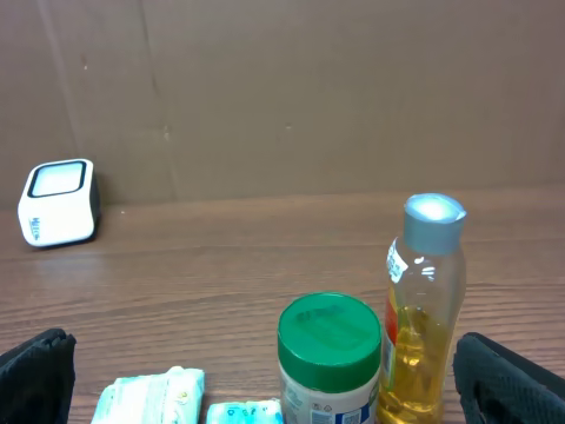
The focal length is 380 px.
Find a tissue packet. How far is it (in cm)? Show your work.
Location: (159, 399)
Endpoints: (101, 395), (201, 395)
Size in the image = 201 − 101 = 100 px
Real size ≈ 7.0 cm
Distance from the camera = focal length × real size / size in the image = 380 × 7.0 / 100 = 26.6 cm
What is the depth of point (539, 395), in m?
0.068
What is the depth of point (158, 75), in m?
0.559
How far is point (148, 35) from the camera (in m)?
0.535
